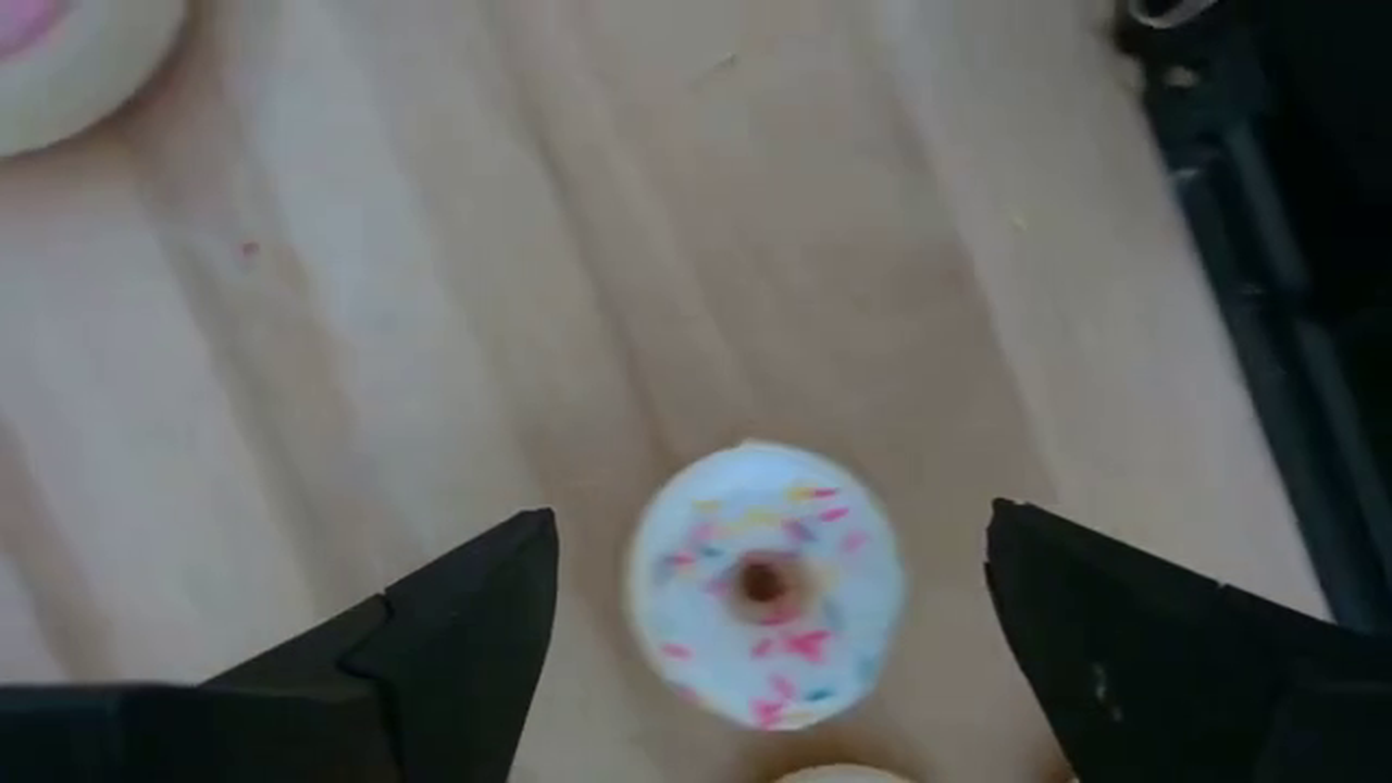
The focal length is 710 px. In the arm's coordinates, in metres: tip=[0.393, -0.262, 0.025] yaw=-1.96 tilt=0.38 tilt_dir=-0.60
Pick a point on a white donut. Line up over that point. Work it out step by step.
White donut: pixel (766, 583)
Where the gripper would land: (749, 506)
Error right in the image ~ 0.003 m
Error up in the image ~ -0.014 m
Image right, in the arm's axes = (cos(yaw), sin(yaw)) = (cos(-1.96), sin(-1.96)) = (-0.379, -0.925)
Image up, in the arm's axes = (-sin(yaw), cos(yaw)) = (0.925, -0.379)
Move = error right * image right + error up * image up = 0.003 * (-0.379, -0.925) + (-0.014) * (0.925, -0.379) = (-0.014, 0.003) m
Goal = tip + move = (0.393, -0.262) + (-0.014, 0.003) = (0.379, -0.259) m
Length of the move = sqrt((-0.014)**2 + 0.003**2) = 0.014 m
Lined up already (within 0.02 m)? 0.014 < 0.02, so yes
